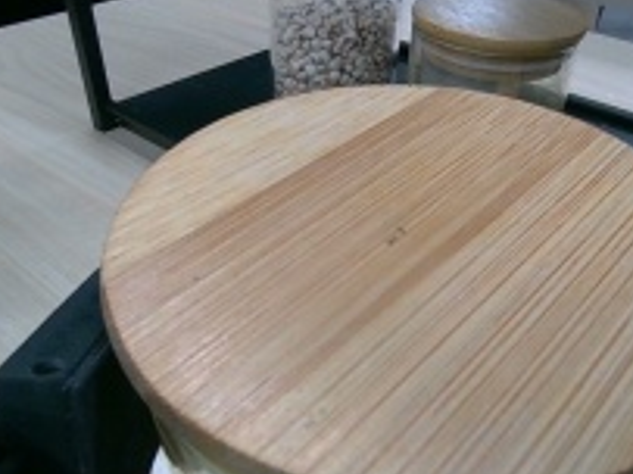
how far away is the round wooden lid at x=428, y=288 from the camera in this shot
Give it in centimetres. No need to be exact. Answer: Approximately 7 centimetres.
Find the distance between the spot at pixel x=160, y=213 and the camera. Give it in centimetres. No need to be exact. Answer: Approximately 8 centimetres.
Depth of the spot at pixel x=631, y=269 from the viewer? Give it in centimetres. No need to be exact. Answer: Approximately 8 centimetres.
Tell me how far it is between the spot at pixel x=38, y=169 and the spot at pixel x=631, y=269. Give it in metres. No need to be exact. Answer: Approximately 0.42 metres.
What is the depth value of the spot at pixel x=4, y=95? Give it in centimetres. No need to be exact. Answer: Approximately 53 centimetres.
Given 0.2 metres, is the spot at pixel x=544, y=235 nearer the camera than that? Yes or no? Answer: Yes.
